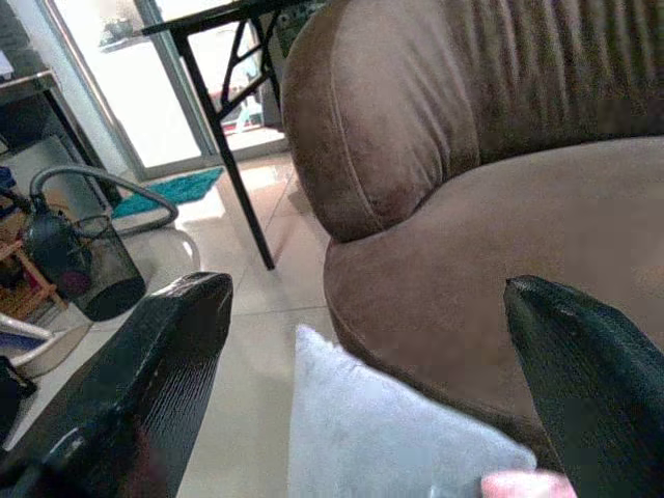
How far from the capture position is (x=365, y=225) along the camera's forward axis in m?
0.586

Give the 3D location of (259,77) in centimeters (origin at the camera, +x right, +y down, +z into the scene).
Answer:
(-24.1, -54.4, 133.7)

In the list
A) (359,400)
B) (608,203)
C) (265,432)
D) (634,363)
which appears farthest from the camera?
(265,432)

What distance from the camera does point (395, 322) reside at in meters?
0.457

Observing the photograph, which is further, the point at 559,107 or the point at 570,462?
the point at 559,107

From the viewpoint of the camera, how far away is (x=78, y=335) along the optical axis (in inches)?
46.96

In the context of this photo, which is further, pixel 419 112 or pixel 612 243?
pixel 419 112

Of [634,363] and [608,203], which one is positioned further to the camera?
[608,203]

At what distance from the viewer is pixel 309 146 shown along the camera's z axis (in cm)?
54.0

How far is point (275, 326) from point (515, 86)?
28.93 inches

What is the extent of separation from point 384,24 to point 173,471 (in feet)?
2.097

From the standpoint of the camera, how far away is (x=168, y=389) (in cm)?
6.9

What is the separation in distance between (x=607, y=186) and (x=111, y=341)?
581 millimetres

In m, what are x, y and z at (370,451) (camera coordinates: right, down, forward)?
(0.031, 0.180, 0.375)

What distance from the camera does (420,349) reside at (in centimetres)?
42.4

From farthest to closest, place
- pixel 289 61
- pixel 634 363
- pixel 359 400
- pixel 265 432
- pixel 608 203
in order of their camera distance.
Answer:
1. pixel 265 432
2. pixel 289 61
3. pixel 608 203
4. pixel 359 400
5. pixel 634 363

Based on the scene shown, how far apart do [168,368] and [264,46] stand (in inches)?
54.90

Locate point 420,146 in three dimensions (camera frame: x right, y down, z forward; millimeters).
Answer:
(125, -151, 625)

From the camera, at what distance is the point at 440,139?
0.651 m

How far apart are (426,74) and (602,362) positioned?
62.9 cm

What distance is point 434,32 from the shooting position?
630 millimetres

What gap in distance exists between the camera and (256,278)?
1248 mm
